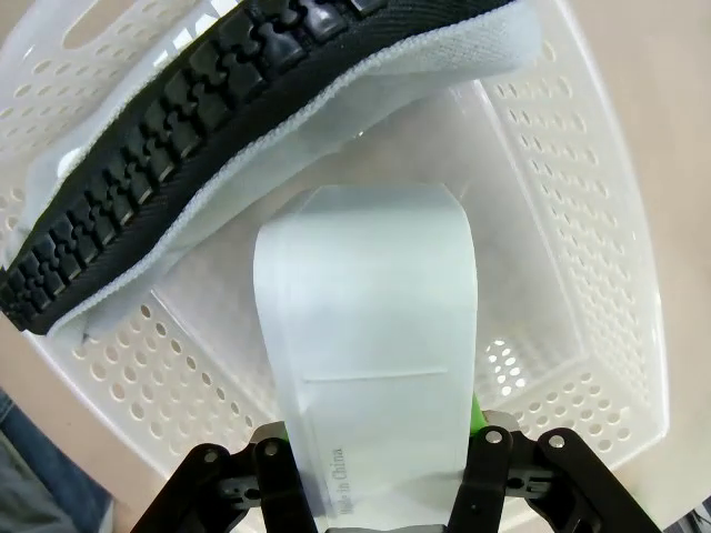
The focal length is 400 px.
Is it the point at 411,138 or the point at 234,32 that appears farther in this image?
the point at 411,138

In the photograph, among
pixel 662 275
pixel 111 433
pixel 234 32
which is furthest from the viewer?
pixel 111 433

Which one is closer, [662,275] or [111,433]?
[662,275]

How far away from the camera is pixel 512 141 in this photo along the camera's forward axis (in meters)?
0.165

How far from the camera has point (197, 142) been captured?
0.068 m

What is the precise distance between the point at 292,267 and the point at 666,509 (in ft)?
1.883

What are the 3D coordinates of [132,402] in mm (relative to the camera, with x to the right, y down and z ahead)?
(-99, 57, 153)

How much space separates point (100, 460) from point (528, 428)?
0.317m

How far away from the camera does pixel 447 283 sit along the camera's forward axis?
82mm

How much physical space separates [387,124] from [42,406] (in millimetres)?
314

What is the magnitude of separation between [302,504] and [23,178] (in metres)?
0.204

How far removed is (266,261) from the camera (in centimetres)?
8.3

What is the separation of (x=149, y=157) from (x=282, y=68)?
3.2cm

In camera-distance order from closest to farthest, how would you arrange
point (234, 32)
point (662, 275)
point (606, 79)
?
1. point (234, 32)
2. point (606, 79)
3. point (662, 275)

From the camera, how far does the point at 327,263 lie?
82 millimetres

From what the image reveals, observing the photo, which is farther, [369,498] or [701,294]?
[701,294]

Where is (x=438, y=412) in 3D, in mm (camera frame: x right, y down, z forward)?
(20, 34, 93)

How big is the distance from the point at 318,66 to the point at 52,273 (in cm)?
8.1

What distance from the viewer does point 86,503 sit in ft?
0.922

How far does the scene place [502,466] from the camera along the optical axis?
93mm

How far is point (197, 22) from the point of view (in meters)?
0.140

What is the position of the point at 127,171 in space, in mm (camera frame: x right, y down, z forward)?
(-47, -21, 72)

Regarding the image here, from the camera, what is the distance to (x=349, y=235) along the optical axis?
8.3 cm
